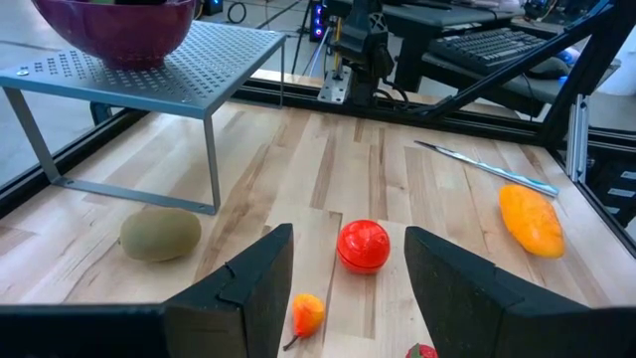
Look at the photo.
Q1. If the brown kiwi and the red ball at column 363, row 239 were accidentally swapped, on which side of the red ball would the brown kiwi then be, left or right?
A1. right

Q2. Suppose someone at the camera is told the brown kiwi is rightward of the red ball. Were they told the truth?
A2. no

